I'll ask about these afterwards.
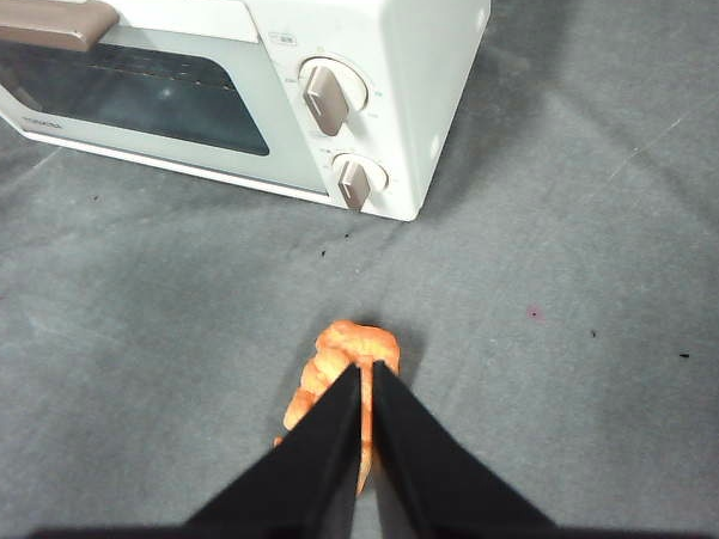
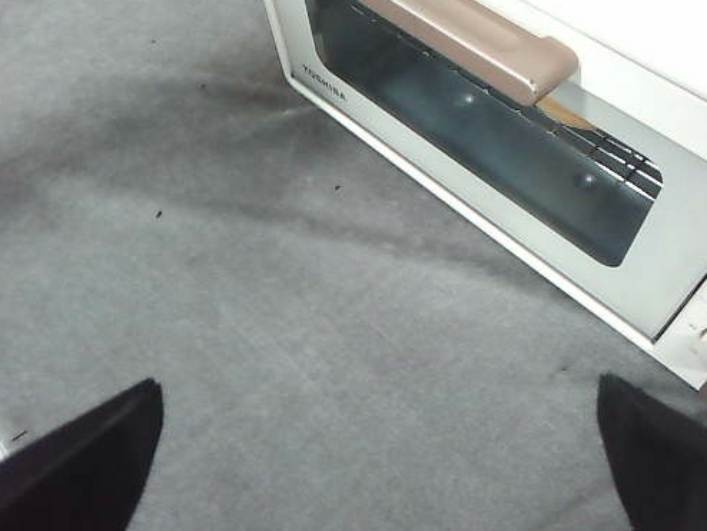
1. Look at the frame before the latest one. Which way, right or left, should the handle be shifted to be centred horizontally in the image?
Right
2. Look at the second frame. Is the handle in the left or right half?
Right
